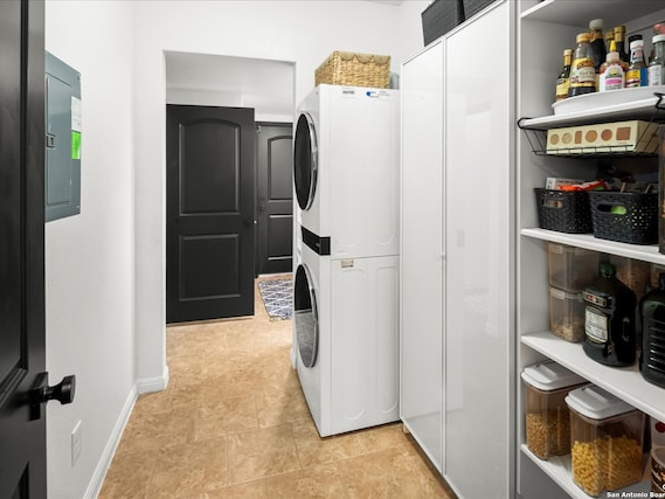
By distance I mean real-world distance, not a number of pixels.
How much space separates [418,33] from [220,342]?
2837 mm

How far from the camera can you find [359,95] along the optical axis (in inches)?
82.6

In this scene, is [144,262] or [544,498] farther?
[144,262]

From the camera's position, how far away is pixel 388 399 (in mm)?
2302

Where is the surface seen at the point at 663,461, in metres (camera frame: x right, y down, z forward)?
(0.85, 0.54, 1.05)

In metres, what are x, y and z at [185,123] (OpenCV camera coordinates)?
(-1.37, -1.18, 3.93)

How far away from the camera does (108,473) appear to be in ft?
6.46

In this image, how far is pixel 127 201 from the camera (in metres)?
2.50

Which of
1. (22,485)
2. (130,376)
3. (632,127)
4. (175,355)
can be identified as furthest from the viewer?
(175,355)

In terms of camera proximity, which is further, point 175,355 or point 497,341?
point 175,355

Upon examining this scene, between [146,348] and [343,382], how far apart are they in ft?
4.54

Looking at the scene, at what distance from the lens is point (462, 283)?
64.0 inches

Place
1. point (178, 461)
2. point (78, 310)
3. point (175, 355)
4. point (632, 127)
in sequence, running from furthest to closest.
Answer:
1. point (175, 355)
2. point (178, 461)
3. point (78, 310)
4. point (632, 127)

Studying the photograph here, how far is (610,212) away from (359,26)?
2371 mm

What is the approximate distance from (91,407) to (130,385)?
79 cm

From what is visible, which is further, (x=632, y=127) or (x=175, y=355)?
(x=175, y=355)

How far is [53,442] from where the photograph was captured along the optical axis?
1416mm

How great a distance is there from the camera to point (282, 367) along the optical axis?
3132 mm

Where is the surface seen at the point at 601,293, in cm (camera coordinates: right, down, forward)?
(76, 13, 117)

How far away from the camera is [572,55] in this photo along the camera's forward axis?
1.21m

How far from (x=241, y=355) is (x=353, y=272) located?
64.0 inches

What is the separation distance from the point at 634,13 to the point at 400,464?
1.98 m

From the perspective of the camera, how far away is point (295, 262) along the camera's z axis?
9.94 ft
